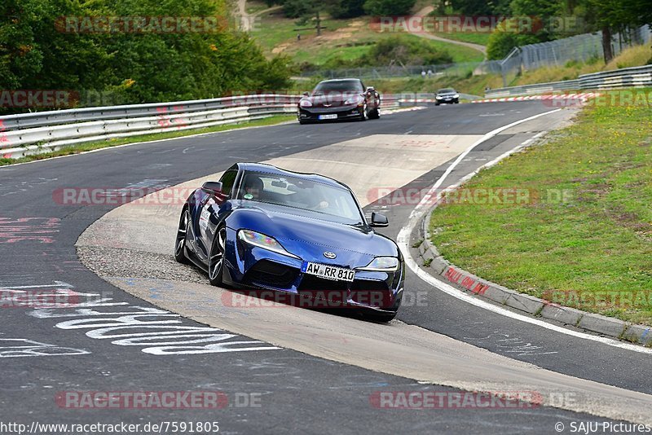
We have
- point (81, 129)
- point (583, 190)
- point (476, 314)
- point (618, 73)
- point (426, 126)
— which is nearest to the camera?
point (476, 314)

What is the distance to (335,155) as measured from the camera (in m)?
24.5

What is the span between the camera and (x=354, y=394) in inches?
213

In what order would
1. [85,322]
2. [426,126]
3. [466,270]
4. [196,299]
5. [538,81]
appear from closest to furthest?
[85,322] < [196,299] < [466,270] < [426,126] < [538,81]

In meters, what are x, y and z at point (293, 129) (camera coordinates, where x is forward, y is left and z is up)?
(33.44, 1.16, 3.17)

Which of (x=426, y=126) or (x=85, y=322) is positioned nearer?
(x=85, y=322)

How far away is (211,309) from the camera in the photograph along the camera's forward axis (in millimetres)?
8055

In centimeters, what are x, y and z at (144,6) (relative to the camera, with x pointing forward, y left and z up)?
(4922, 958, 1117)

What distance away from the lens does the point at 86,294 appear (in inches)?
330

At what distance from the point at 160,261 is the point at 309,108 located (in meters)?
24.4

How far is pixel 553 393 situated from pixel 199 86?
51.0 metres

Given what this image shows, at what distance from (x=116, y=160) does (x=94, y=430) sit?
1884 cm

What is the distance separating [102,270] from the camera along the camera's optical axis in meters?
9.78

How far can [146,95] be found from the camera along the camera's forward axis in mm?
47312

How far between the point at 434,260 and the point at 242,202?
4182 millimetres

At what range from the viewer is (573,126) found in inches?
1104

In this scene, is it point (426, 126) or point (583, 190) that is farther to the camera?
point (426, 126)

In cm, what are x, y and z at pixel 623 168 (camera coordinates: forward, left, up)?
(1936, -619, 102)

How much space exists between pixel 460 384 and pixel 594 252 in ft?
24.5

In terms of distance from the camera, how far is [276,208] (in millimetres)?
10234

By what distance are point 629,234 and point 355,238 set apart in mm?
5617

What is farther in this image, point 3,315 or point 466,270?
point 466,270

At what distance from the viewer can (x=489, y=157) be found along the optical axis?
24312mm
